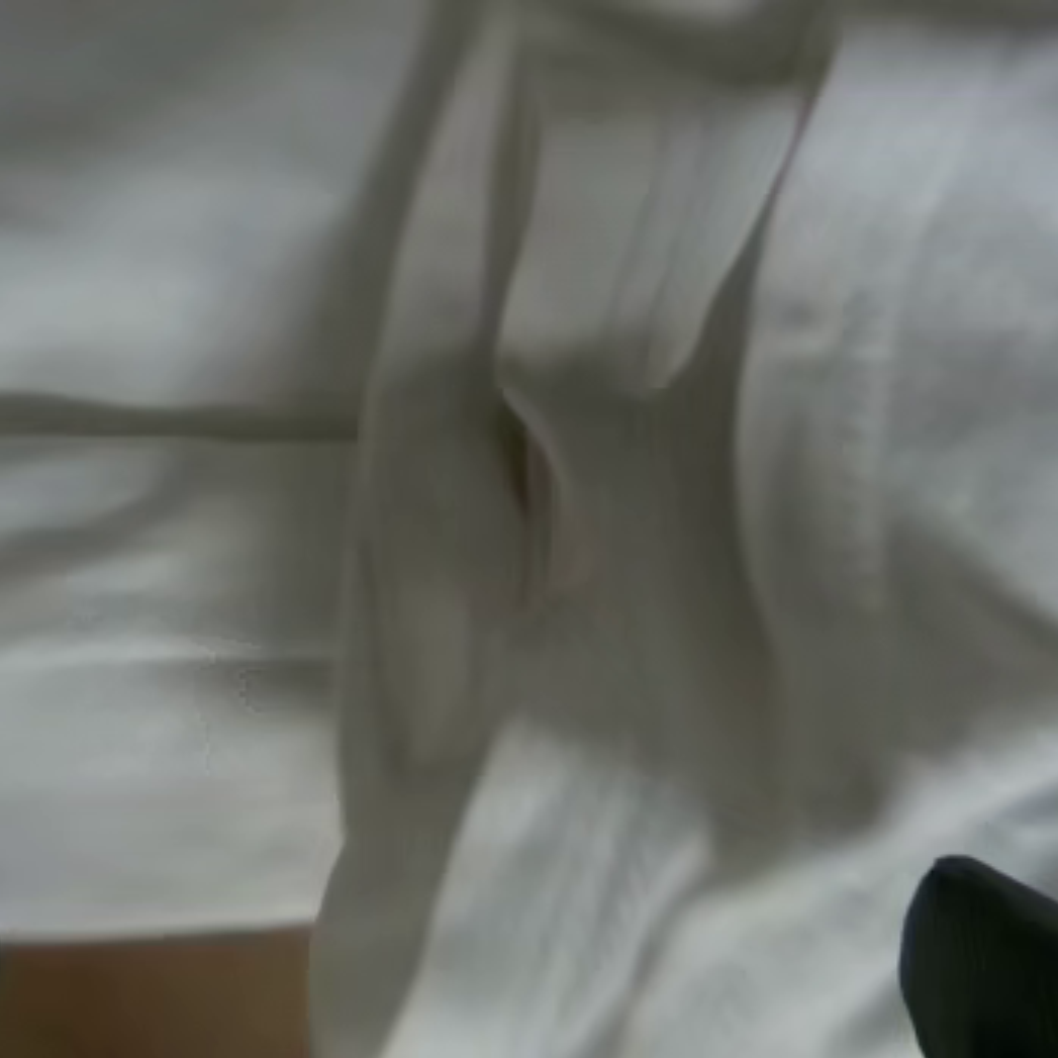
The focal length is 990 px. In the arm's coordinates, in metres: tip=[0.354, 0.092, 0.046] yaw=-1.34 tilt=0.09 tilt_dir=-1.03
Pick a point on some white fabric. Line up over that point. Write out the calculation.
White fabric: at (762, 450)
Where the gripper would land: (415, 641)
Error right in the image: about 0.049 m
Error up in the image: about 0.028 m
Image right, in the arm's axes = (cos(yaw), sin(yaw)) = (cos(-1.34), sin(-1.34)) = (0.229, -0.973)
Image up, in the arm's axes = (-sin(yaw), cos(yaw)) = (0.973, 0.229)
Move = error right * image right + error up * image up = 0.049 * (0.229, -0.973) + 0.028 * (0.973, 0.229) = (0.038, -0.041) m
Target = tip + move = (0.354, 0.092) + (0.038, -0.041) = (0.392, 0.051) m
Distance to move = sqrt(0.038^2 + (-0.041)^2) = 0.056 m
Lined up before the move (within 0.02 m)? 0.056 >= 0.02, so no
